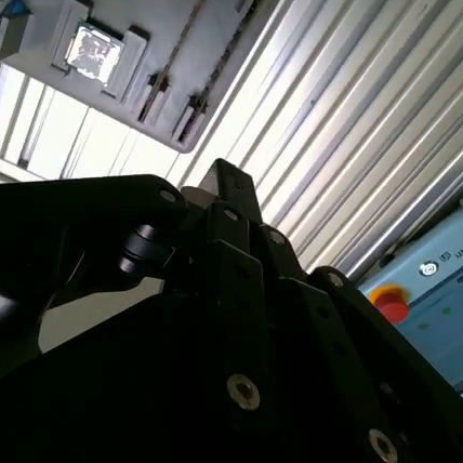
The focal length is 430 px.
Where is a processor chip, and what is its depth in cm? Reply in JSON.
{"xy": [94, 51], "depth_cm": 32.2}
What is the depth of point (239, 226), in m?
0.116
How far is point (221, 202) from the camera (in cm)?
12.3
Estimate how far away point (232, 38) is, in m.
0.325
